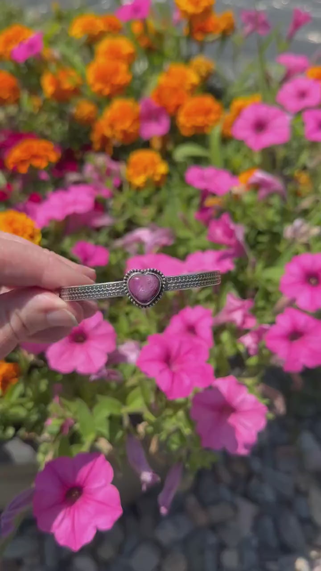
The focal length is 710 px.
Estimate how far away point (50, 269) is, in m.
0.262
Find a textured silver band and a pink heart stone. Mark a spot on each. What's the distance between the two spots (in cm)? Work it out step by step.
Textured silver band: at (123, 289), depth ≈ 26.3 cm
Pink heart stone: at (144, 287), depth ≈ 26.3 cm
Gap in the image plane ≈ 0.8 cm
Depth gap = 26.3 - 26.3 = 0.0 cm
Straight-line distance = √(gap in the image plane² + depth gap²) = √(0.8² + 0.0²) = 0.8 cm
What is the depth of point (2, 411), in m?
0.326
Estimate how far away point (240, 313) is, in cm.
33.2
